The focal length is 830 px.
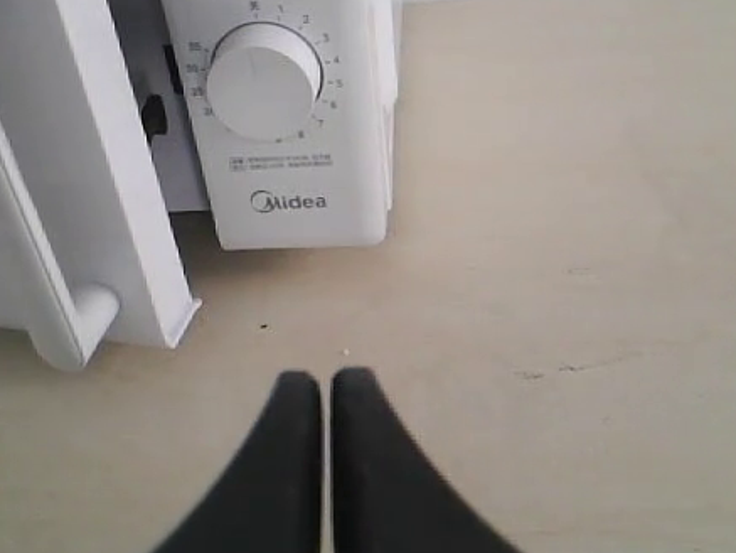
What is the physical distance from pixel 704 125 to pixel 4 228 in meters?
0.387

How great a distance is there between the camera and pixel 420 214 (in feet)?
1.463

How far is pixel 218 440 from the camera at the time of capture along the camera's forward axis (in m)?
0.343

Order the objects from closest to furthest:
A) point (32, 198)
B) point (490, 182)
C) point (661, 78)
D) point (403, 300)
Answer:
point (32, 198) < point (403, 300) < point (490, 182) < point (661, 78)

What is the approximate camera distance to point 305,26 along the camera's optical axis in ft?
1.049

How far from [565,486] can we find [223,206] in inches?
7.45

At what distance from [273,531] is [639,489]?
261mm

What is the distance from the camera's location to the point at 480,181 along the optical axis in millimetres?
465

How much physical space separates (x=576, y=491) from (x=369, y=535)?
25.2 centimetres

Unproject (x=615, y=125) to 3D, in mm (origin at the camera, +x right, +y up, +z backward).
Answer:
(146, 90, -496)

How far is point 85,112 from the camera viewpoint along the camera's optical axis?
280 mm

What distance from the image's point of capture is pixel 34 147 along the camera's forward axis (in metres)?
0.291

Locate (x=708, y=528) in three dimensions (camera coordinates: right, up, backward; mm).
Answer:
(115, -84, -298)

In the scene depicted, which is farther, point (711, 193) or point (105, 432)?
point (711, 193)

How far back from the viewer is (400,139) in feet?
1.662

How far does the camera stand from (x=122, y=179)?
0.305 m

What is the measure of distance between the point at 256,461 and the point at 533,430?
257 millimetres

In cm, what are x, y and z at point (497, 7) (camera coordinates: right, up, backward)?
(10.2, 21.0, -64.2)

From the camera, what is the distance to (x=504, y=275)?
0.404m

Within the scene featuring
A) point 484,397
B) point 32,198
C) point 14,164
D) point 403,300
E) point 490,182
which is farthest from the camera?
point 490,182

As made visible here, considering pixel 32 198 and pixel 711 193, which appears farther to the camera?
pixel 711 193

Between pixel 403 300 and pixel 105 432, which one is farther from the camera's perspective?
pixel 403 300

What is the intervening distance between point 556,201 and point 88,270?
243 mm
